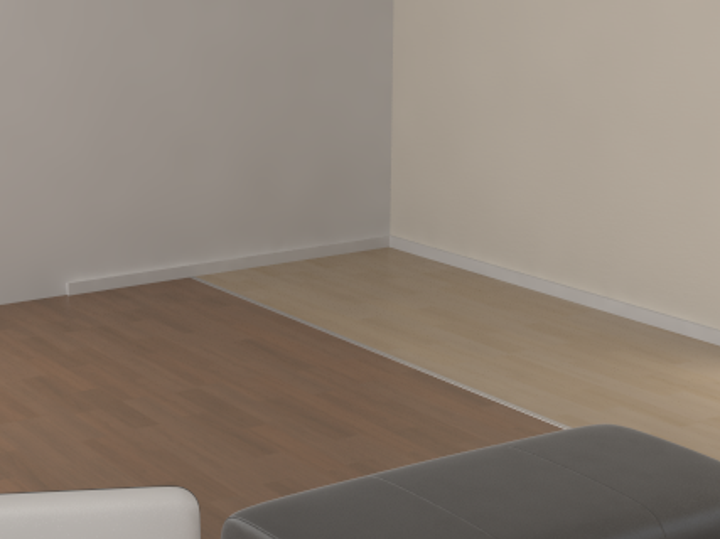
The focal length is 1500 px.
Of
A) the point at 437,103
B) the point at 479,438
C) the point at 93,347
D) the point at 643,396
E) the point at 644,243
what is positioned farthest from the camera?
the point at 437,103

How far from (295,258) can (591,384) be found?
238 cm

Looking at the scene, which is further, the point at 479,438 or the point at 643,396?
the point at 643,396

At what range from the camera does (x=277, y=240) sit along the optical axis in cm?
768

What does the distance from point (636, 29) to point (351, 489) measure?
3.34 metres

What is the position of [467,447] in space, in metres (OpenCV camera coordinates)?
(0.36, 0.60, 5.07)

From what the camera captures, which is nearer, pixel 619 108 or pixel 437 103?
pixel 619 108

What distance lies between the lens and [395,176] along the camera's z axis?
7.99m

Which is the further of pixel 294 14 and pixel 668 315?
pixel 294 14

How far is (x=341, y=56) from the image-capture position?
7.69 metres

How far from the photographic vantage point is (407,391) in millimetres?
5647

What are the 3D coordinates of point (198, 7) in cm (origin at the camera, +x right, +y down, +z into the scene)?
(-77, -125, 716)

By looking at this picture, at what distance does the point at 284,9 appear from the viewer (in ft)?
24.4

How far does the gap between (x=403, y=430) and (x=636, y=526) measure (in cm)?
167

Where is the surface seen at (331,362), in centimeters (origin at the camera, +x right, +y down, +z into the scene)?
(-12, 38, 600)

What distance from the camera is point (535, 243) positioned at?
716cm

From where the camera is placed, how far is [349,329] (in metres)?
6.48

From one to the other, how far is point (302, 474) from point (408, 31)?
11.5 feet

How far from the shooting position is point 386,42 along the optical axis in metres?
7.84

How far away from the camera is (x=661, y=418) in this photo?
5380mm

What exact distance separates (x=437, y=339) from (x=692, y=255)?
43.3 inches

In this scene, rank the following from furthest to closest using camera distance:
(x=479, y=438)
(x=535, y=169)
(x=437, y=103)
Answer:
(x=437, y=103)
(x=535, y=169)
(x=479, y=438)

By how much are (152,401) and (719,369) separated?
220cm
